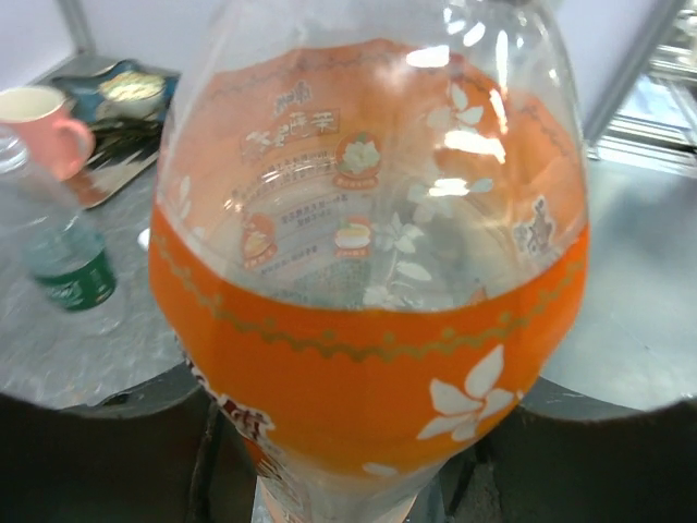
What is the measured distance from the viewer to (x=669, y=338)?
1.752 ft

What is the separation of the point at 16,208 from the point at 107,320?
0.16 m

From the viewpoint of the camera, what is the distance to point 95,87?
0.68m

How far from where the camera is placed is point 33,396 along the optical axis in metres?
0.40

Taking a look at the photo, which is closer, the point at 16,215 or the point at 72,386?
the point at 16,215

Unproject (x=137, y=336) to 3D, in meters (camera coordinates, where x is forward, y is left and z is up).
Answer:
(0.454, 0.232, -0.078)

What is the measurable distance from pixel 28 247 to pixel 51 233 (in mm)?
20

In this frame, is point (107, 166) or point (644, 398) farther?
point (107, 166)

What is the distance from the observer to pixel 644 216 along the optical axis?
2.274 ft

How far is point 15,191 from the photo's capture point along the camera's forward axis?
12.21 inches

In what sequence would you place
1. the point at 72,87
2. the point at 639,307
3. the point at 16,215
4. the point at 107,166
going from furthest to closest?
the point at 72,87 → the point at 107,166 → the point at 639,307 → the point at 16,215

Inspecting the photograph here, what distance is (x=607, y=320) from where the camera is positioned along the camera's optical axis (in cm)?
54.1

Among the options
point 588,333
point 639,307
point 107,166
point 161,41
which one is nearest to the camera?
point 588,333

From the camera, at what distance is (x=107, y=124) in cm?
64.5

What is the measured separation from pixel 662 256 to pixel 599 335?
0.22 metres

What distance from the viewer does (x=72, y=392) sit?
0.41 meters

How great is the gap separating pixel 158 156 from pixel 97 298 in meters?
0.32

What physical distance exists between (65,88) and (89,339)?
1.519ft

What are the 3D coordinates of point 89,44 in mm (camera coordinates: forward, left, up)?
(854, 536, 444)

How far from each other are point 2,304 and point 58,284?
15.4 cm

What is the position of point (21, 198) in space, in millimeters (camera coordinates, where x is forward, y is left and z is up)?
(315, 248, 48)

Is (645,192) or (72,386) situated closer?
(72,386)

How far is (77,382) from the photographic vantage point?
41.5 cm
